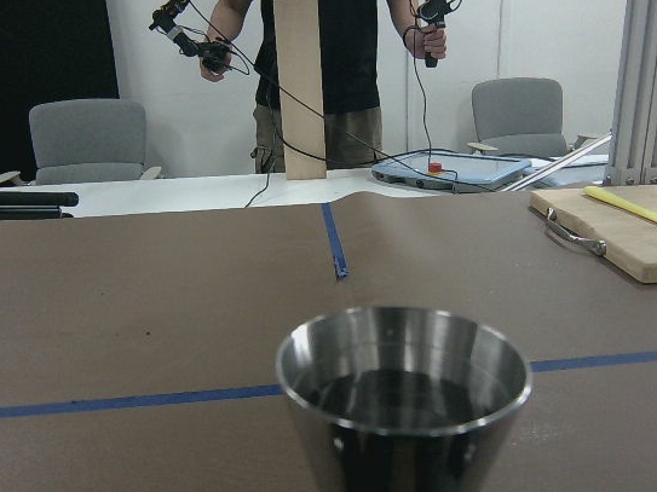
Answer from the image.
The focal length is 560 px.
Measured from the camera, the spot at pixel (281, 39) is 120.5 centimeters away.
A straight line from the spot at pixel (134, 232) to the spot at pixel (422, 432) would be 52.7 centimeters long.
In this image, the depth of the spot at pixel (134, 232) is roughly 62.8 centimeters.
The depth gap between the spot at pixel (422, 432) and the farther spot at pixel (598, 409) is 12.9 centimeters.
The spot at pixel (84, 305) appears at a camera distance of 45.1 centimeters.
